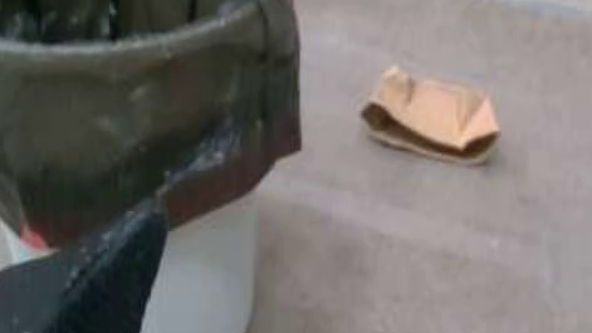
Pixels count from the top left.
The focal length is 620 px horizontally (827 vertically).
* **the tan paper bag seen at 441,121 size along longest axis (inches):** 7.4
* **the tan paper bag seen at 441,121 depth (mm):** 881
